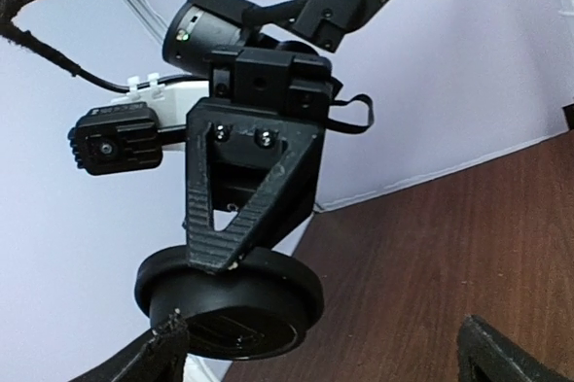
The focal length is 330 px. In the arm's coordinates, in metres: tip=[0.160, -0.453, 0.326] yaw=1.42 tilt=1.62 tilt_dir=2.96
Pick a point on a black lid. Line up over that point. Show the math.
Black lid: at (229, 302)
Where the gripper would land: below the picture
Offset right in the picture: about -0.024 m
Offset up in the picture: about 0.012 m
Picture right, in the arm's axes = (cos(yaw), sin(yaw)) = (cos(1.42), sin(1.42)) = (0.150, 0.989)
Picture up, in the arm's axes = (-sin(yaw), cos(yaw)) = (-0.989, 0.150)
Move = offset right * picture right + offset up * picture up = -0.024 * (0.150, 0.989) + 0.012 * (-0.989, 0.150) = (-0.015, -0.022) m
Goal = tip + move = (0.160, -0.453) + (-0.015, -0.022) = (0.145, -0.475) m
Distance to move = sqrt((-0.015)^2 + (-0.022)^2) = 0.027 m
Lined up already (within 0.02 m)? 0.027 >= 0.02, so no
